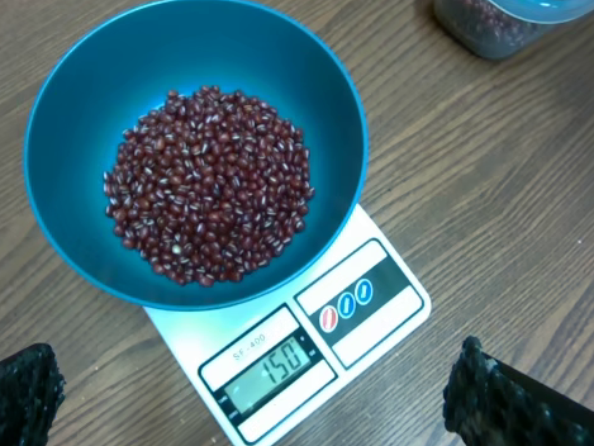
From where this photo was taken, how far away is pixel (50,293)? Answer: around 26.6 cm
Report the depth value at pixel (474,321). Answer: around 29.0 cm
Determine the distance from pixel (474,321) to pixel (50,293). Answer: around 29.0 cm
Distance between pixel (169,77) and pixel (587,218) please Answer: around 31.4 cm
how far behind pixel (169,77), depth-wise, is pixel (587,218)? Answer: around 6.2 cm
If I drew a straight line from pixel (43,327) to pixel (437,383), how long would it be? Answer: around 26.3 cm
Estimate the distance between the camera and pixel (384,243). Answer: around 27.8 cm
